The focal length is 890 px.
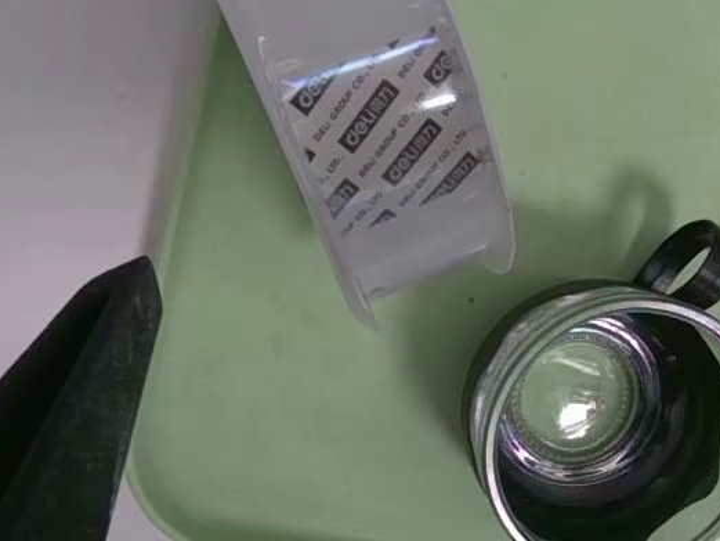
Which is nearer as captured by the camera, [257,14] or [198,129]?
[257,14]

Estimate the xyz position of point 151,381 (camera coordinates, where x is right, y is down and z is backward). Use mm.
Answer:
(-59, 32, -257)

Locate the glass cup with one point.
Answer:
(618, 435)

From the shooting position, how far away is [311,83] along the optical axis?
15.4cm

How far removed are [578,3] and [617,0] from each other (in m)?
0.01

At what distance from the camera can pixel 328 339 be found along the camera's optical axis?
0.26 meters

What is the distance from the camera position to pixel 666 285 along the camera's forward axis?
0.26 metres

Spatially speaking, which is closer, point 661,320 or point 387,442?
point 661,320

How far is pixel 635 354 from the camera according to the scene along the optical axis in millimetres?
257

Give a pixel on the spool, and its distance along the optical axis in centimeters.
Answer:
(348,108), 15.7 centimeters

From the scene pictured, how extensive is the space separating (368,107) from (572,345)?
0.14m

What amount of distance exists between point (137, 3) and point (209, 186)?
0.05 meters

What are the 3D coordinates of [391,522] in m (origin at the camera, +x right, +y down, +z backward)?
(0.010, 0.077, -0.268)

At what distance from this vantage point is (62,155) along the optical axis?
250 mm

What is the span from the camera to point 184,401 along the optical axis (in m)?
0.26

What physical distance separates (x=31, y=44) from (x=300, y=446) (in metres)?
0.13

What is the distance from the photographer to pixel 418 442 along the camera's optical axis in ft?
0.87

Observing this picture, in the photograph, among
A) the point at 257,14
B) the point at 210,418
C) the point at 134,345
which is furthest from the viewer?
the point at 210,418

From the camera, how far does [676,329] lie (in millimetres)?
237
